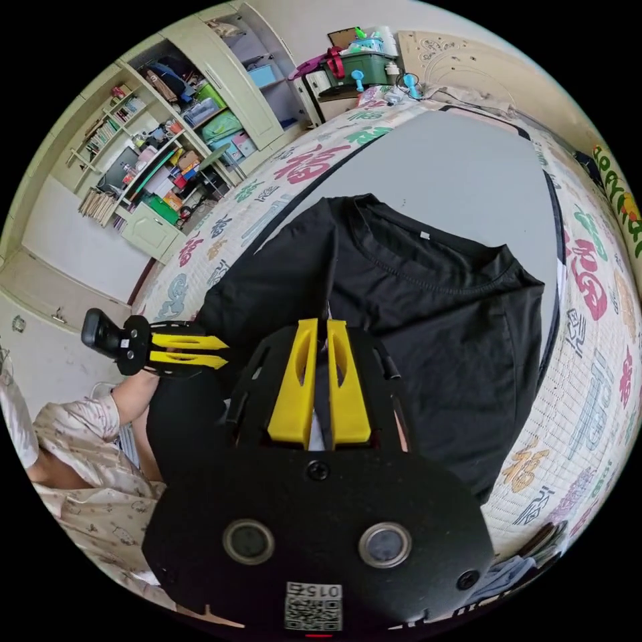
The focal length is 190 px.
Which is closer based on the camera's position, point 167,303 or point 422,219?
point 422,219

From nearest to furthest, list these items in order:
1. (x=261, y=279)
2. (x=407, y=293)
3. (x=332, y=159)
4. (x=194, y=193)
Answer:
(x=407, y=293) < (x=261, y=279) < (x=332, y=159) < (x=194, y=193)

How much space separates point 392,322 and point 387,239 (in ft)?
0.64

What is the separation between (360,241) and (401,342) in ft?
0.80

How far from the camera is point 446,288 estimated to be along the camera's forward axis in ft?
1.00

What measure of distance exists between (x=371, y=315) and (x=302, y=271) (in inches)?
7.54

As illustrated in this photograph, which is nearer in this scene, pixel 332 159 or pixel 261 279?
pixel 261 279

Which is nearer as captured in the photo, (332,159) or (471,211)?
(471,211)

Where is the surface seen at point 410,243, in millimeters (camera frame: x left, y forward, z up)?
(-187, 354, 175)

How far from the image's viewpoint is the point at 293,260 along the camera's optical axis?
439mm

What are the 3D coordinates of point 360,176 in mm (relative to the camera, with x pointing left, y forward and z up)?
(-128, 511, 501)

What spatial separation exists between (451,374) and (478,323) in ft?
0.34

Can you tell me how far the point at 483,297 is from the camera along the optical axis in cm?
27.0

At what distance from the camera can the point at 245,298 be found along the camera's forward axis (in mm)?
463

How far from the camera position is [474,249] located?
0.30 meters

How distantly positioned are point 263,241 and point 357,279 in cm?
36.4

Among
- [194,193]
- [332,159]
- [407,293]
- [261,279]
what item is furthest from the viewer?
[194,193]

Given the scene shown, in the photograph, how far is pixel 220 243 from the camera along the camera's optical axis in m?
0.69

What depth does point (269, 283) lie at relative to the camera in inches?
17.68

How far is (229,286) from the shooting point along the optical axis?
19.55 inches

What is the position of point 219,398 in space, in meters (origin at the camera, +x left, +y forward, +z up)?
(0.245, 0.396, -0.174)

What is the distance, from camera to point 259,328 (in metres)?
0.42

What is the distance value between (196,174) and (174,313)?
3100 millimetres
